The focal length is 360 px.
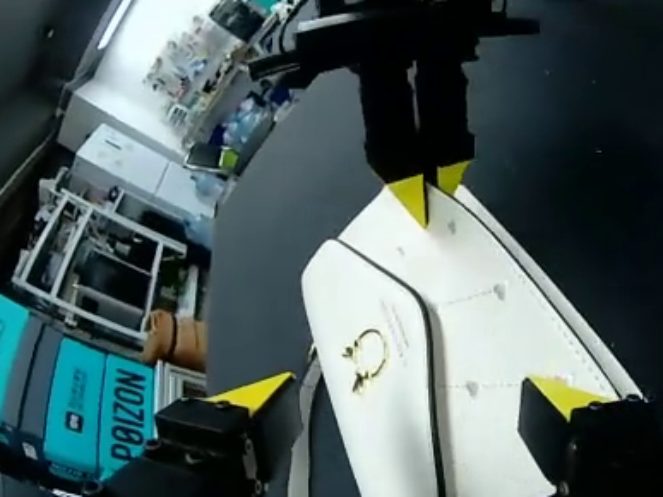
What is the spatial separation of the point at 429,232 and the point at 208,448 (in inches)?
5.86

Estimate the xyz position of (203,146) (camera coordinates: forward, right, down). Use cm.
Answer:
(181.9, -70.8, -53.6)

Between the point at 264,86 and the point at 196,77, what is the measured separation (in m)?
1.082

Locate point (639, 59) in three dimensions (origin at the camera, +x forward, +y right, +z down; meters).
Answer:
(0.150, 0.194, -0.131)

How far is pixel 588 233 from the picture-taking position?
154 mm

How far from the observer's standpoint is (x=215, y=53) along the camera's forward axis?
439.3cm

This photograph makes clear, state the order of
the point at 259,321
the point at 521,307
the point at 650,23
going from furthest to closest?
the point at 259,321, the point at 650,23, the point at 521,307

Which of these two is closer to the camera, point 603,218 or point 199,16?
point 603,218

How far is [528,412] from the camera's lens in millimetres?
87

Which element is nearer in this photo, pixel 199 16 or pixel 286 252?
pixel 286 252

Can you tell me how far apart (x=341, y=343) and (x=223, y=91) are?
5.101 meters

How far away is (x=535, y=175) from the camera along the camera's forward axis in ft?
0.638

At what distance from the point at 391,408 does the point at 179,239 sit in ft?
13.481

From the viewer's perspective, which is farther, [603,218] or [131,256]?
[131,256]

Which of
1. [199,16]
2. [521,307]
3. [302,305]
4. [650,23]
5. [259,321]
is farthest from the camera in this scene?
[199,16]

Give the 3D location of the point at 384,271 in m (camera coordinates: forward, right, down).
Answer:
(0.198, 0.029, 0.013)

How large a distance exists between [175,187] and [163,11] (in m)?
2.539

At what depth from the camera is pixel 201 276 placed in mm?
3937

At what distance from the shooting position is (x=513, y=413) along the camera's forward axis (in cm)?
11.0

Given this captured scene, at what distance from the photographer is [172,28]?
405.7 centimetres

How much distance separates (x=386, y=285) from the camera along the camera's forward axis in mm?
188

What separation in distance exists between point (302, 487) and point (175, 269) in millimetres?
3988

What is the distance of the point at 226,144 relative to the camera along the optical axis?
4.121 meters
